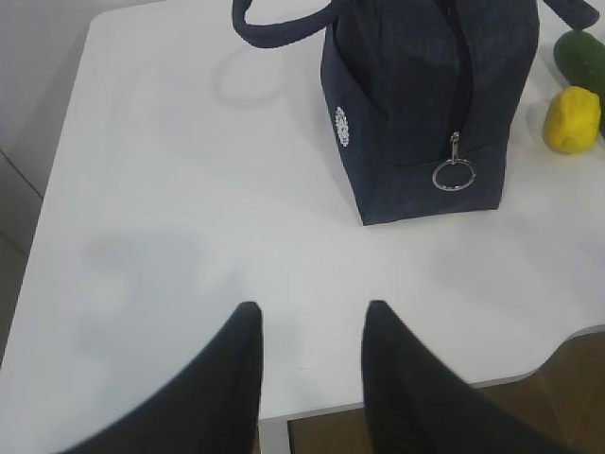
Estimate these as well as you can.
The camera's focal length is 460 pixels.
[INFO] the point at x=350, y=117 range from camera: 39.1 cm
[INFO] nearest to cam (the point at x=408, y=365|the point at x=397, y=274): the point at x=408, y=365
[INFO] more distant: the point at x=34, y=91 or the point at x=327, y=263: the point at x=34, y=91
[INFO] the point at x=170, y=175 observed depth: 49.7 cm
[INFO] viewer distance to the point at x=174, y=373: 36.7 cm
